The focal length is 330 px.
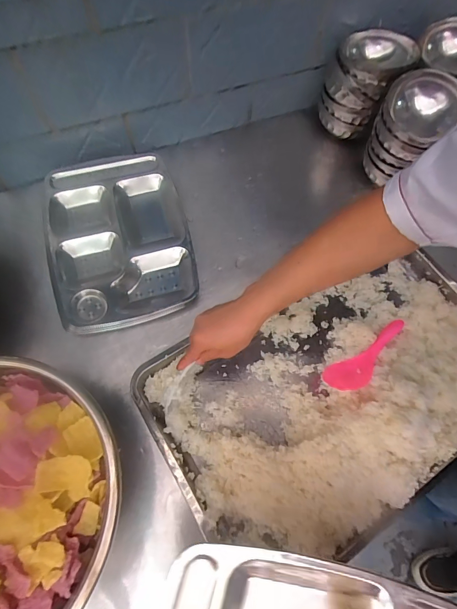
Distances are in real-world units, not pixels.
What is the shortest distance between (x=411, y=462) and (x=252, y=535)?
266mm

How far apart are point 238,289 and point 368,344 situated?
25.9 centimetres

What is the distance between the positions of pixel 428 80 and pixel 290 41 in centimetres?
26.8

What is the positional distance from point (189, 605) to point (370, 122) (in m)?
0.834

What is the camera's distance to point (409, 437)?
48.2 cm

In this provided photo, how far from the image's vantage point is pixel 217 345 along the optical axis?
0.440 m

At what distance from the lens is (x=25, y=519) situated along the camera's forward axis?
379mm

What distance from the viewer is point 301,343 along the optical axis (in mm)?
614

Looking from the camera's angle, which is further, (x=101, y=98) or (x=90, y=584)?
(x=101, y=98)

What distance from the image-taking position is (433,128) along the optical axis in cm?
59.7

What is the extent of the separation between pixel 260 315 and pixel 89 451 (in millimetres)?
285

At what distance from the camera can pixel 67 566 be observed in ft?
1.225

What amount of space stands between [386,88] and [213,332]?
0.580m

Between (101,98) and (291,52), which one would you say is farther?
(291,52)

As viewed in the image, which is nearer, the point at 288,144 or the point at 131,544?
the point at 131,544

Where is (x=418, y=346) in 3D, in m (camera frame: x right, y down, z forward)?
(0.335, 0.073, 0.585)

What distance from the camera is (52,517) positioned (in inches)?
15.25

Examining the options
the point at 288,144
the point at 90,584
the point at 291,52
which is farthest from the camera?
the point at 288,144

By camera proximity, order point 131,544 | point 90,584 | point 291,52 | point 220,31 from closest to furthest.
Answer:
point 90,584
point 131,544
point 220,31
point 291,52

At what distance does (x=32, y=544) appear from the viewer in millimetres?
376

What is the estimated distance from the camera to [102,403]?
578 millimetres

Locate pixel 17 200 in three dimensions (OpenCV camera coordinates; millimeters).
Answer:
(-456, -225, 715)

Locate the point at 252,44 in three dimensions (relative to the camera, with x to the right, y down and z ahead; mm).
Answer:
(45, -488, 622)
